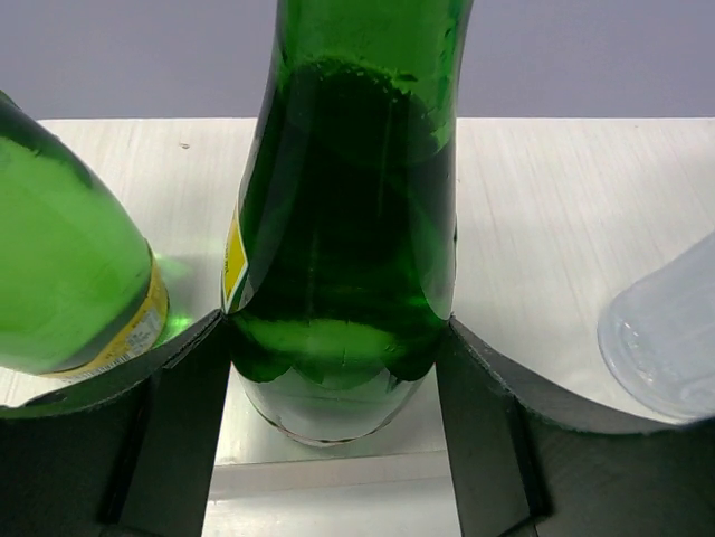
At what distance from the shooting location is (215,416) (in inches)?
4.67

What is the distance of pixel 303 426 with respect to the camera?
6.00 inches

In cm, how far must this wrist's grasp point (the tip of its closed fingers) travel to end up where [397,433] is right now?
6.9

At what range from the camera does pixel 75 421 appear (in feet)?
0.200

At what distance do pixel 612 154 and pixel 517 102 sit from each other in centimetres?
18.6

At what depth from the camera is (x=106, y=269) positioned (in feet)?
0.470

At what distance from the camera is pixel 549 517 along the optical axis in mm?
66

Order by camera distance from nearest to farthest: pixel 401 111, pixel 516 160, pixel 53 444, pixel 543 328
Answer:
pixel 53 444 → pixel 401 111 → pixel 543 328 → pixel 516 160

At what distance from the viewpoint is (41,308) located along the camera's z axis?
0.129 metres

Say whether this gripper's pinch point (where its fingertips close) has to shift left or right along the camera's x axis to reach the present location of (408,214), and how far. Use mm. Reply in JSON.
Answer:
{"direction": "right", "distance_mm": 17}

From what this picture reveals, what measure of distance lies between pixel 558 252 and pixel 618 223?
46mm

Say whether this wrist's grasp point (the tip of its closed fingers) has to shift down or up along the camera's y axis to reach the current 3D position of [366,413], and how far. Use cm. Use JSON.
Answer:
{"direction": "down", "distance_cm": 2.8}

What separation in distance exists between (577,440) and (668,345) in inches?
6.50

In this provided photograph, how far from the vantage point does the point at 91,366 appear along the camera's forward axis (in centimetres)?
15.8

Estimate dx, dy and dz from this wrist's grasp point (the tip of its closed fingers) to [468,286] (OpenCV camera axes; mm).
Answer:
(64, -10, 75)

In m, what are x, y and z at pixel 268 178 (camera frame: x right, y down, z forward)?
(-0.018, -0.019, 0.092)

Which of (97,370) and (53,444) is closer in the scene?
(53,444)

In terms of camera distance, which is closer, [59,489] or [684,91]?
[59,489]

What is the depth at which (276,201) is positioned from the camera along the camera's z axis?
0.304 feet

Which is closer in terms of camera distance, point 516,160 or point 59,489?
point 59,489

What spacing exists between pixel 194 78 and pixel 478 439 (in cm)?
39.3

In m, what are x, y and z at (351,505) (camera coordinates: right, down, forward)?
(-0.005, 0.257, 0.479)

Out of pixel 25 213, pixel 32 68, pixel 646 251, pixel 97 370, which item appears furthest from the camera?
pixel 32 68

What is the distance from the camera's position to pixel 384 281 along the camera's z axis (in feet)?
0.333

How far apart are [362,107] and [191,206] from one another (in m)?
0.185

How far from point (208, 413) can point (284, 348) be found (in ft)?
0.084

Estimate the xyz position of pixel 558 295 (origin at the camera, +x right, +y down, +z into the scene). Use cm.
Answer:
(10.4, 1.3, 22.5)
